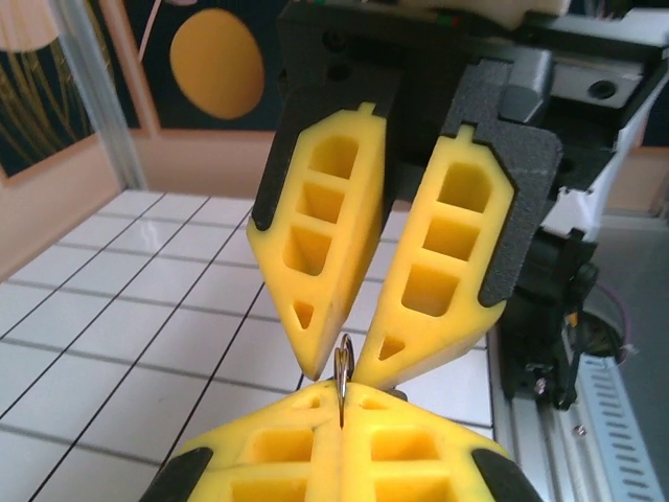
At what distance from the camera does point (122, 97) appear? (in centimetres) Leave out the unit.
80.5
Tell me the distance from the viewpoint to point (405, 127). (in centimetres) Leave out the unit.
12.5
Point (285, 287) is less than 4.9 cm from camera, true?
No.
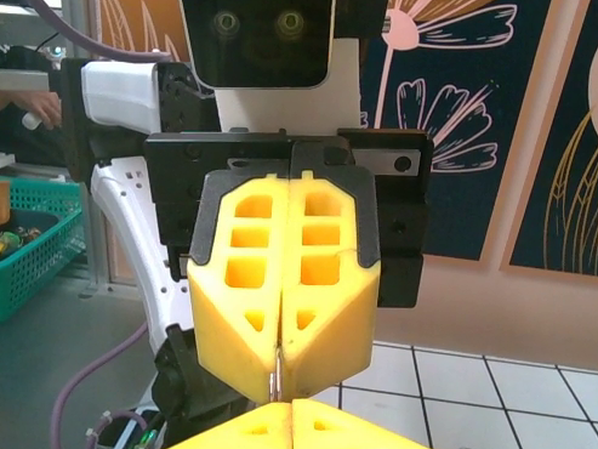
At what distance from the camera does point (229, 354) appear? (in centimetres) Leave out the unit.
11.7
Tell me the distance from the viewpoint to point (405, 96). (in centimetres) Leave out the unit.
64.0
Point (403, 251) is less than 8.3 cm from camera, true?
No.
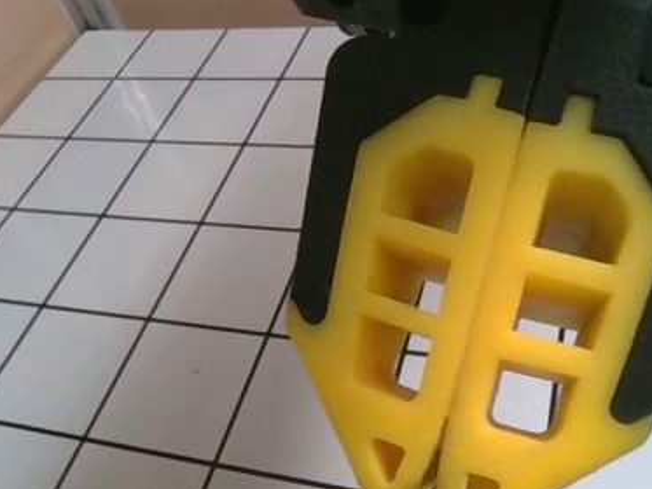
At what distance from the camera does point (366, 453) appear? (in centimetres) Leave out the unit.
9.6
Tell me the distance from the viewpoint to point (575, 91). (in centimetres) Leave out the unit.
8.0
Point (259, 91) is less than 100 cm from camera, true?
Yes.
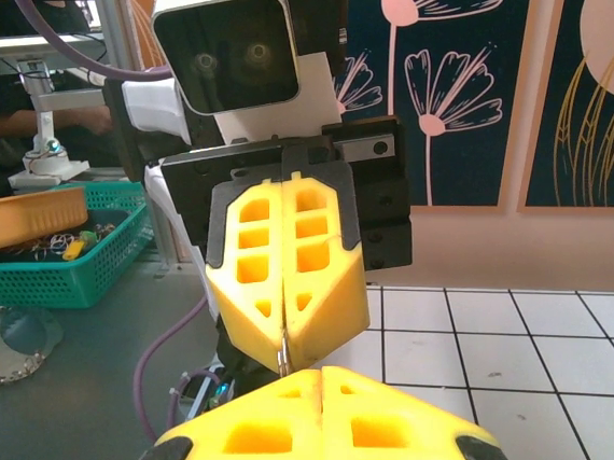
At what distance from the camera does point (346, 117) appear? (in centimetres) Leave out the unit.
66.6
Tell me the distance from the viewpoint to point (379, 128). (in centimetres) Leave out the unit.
18.3
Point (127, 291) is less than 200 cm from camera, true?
Yes.
